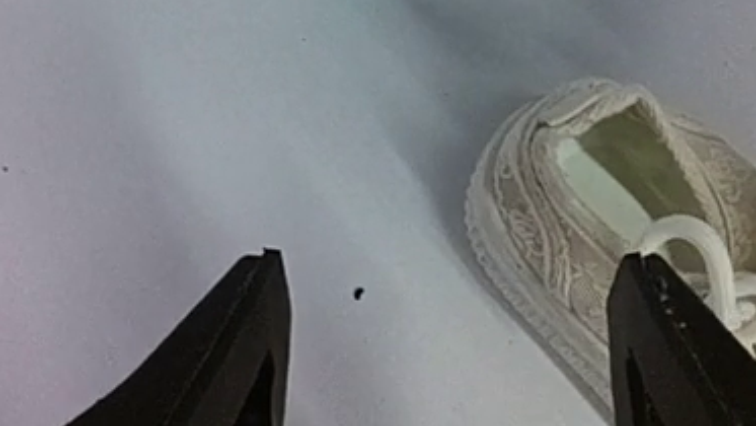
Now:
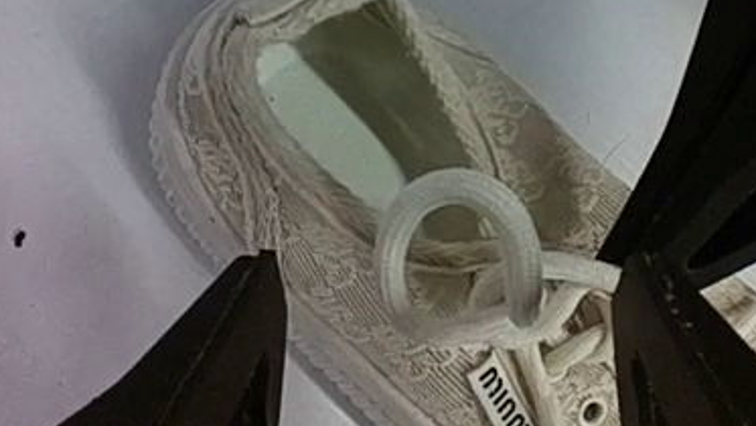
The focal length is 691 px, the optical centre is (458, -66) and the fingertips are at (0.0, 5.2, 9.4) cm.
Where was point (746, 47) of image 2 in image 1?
out of view
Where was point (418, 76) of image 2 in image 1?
[666, 155]
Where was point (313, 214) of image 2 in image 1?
[593, 254]
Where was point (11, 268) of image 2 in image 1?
[352, 315]
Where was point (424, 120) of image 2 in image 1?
[671, 186]
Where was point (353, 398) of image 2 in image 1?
[605, 398]
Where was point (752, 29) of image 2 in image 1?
out of view
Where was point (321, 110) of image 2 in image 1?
[598, 182]
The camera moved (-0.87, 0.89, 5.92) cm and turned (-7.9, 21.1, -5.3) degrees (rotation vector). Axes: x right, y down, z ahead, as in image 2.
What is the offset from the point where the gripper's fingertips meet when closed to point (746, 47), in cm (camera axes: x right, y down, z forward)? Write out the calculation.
Same point in image 1: out of view, so can't triangulate
Depth by eye ≈ 11.9 cm
Right of the camera ≈ 5.3 cm
Down from the camera ≈ 2.1 cm
From the fingertips = (right, down, depth) − fingertips = (5.3, 2.1, 11.9) − (0.0, 5.2, 9.4) = (5.3, -3.1, 2.5) cm
Between the fingers? no
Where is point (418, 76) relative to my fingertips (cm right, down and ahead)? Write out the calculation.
Same point in image 1: (666, 155)
Lens distortion: too large to triangulate
Depth by eye ≈ 13.6 cm
Right of the camera = (x − centre x) × depth ÷ focal length = (418 − 458) × 13.6 ÷ 691 = -0.8 cm
Down from the camera = (y − centre y) × depth ÷ focal length = (76 − (-66)) × 13.6 ÷ 691 = 2.8 cm
From the fingertips = (right, down, depth) − fingertips = (-0.8, 2.8, 13.6) − (0.0, 5.2, 9.4) = (-0.8, -2.4, 4.2) cm
Between the fingers? no
